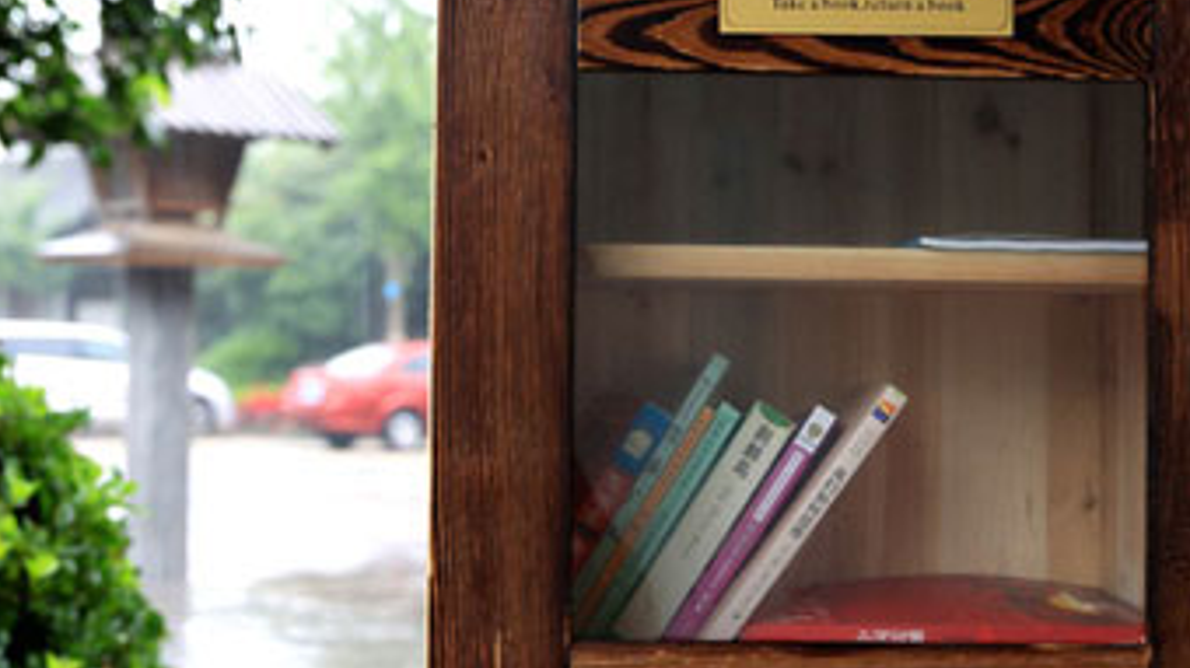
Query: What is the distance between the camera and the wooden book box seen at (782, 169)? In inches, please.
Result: 83.1
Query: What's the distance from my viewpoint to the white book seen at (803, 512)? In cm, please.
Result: 211.8
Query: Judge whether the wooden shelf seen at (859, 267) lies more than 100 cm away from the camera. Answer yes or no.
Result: yes
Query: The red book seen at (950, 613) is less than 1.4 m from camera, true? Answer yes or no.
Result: no
